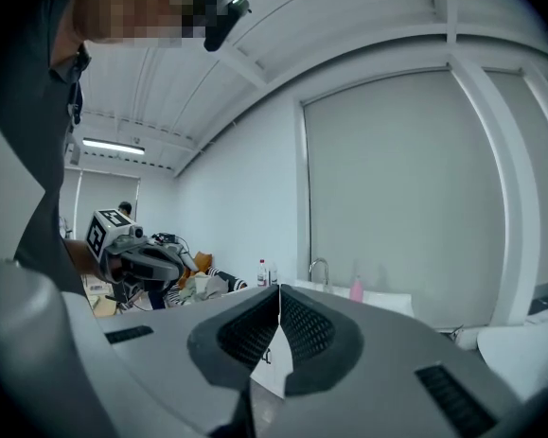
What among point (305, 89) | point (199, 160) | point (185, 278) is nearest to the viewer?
point (305, 89)

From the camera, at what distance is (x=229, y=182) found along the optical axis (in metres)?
1.683

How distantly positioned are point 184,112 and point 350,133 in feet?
6.944

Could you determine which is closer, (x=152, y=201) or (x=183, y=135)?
(x=183, y=135)

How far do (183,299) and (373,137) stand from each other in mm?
2282

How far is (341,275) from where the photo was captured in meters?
0.993

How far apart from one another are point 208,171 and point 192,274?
61.12 inches

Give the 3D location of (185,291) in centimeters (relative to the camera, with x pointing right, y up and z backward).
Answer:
(-99.3, -82.1, -139.2)

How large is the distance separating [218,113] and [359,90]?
1.746 m

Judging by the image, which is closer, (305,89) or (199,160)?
(305,89)

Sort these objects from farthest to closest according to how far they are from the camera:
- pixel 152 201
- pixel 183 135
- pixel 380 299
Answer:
pixel 152 201
pixel 183 135
pixel 380 299

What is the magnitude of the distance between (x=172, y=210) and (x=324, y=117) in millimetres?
3977

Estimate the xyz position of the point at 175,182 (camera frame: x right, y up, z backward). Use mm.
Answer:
(-2727, 991, -3474)

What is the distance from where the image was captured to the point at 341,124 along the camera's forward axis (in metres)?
0.989

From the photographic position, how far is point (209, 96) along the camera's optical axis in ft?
4.358

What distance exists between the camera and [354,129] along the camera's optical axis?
921 mm

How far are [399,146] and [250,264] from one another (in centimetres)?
160.0

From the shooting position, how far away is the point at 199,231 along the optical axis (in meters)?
2.222

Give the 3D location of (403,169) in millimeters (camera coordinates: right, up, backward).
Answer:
(866, 325, -713)

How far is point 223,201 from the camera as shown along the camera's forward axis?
1.736 meters

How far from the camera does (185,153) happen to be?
8.672 feet

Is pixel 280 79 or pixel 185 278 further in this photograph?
pixel 185 278

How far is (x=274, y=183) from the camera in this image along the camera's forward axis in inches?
47.48
